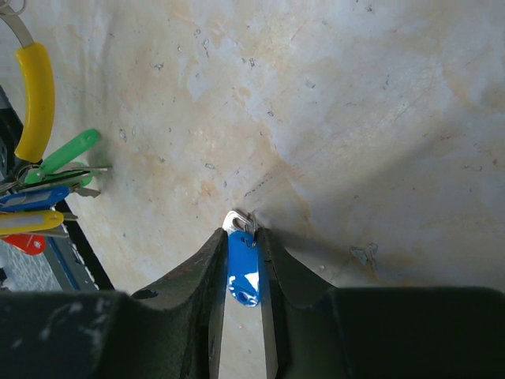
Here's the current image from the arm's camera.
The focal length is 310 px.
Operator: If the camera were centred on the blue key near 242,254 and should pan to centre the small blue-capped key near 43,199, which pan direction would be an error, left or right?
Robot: right
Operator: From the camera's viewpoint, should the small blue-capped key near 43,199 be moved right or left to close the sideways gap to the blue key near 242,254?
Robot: right
